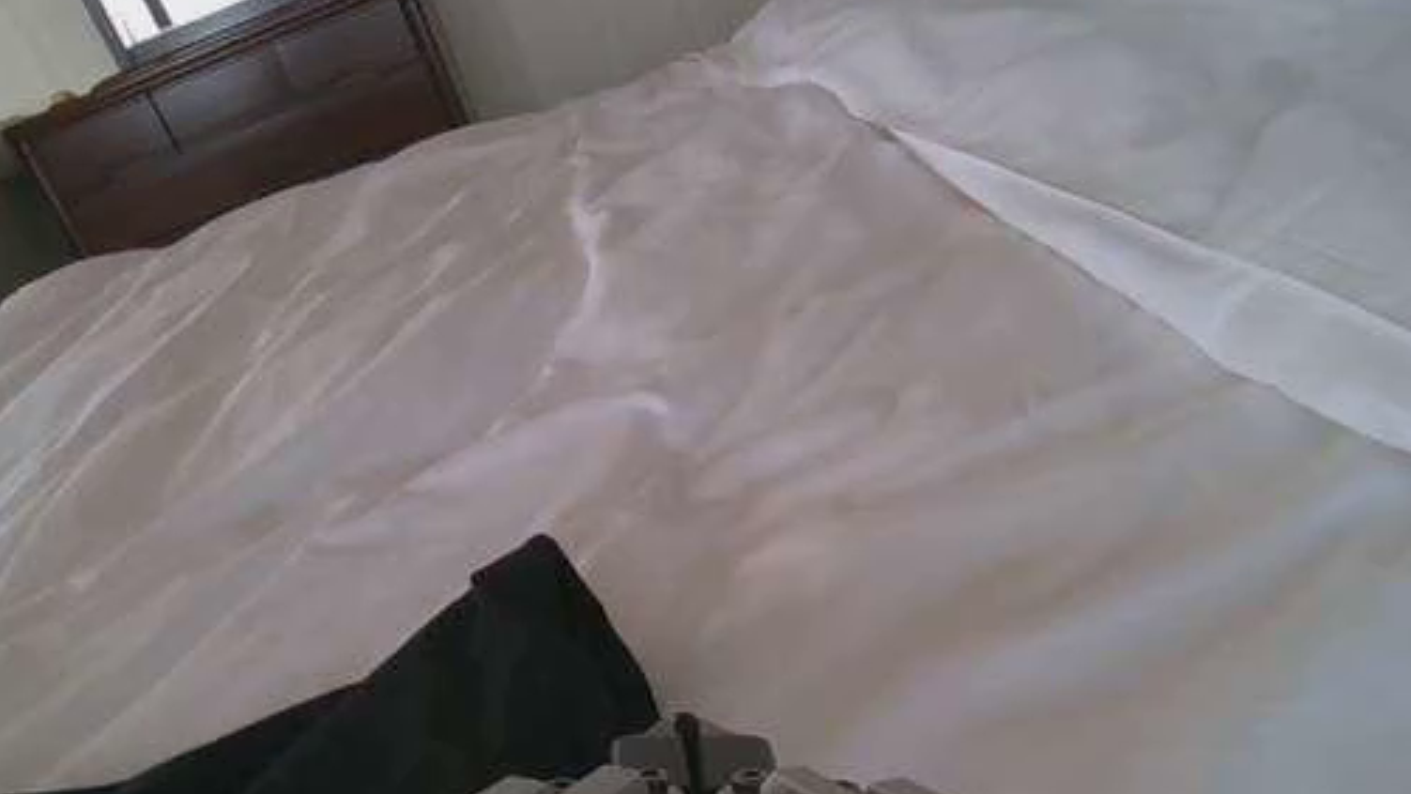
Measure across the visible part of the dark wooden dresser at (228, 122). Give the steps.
Real size ~ 111.4 cm
Endpoints: (50, 195), (434, 40)
Size in the image = sqrt((434 - 50)**2 + (195 - 40)**2) = 414 px
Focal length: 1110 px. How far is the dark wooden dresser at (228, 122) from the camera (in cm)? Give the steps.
Distance from the camera = focal length * real size / size in the image = 1110 * 111.4 / 414 = 298.7 cm
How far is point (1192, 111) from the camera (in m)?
0.490
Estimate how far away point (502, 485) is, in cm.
50.7
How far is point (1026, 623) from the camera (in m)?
0.313
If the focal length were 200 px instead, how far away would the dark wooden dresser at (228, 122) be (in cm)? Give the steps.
Distance from the camera = focal length * real size / size in the image = 200 * 111.4 / 414 = 53.8 cm
